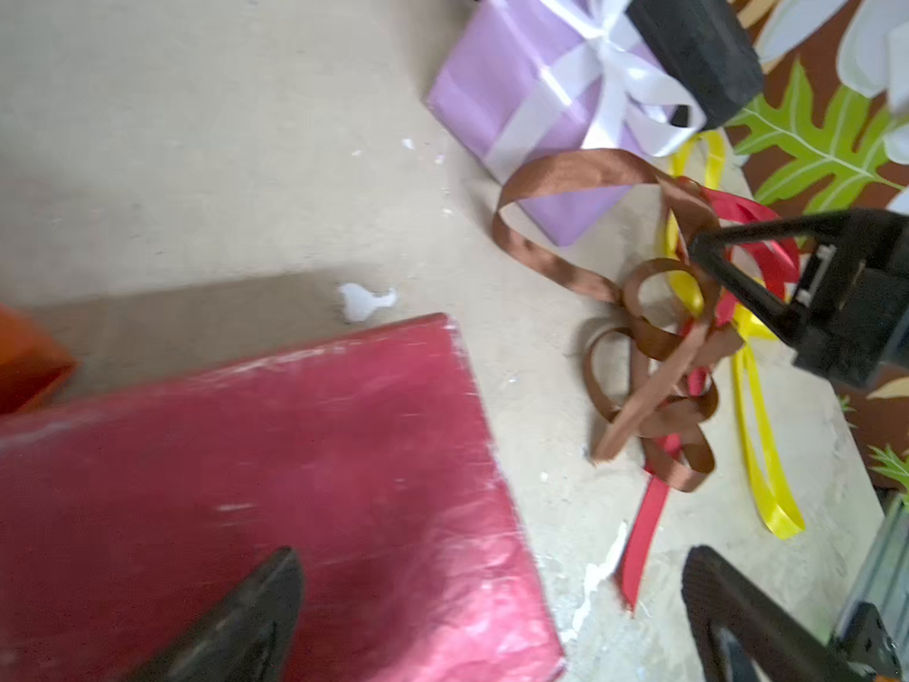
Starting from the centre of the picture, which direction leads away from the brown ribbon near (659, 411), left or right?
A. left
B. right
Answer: A
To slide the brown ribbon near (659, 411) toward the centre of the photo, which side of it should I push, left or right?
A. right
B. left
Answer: A
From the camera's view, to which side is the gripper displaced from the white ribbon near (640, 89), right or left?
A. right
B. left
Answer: B
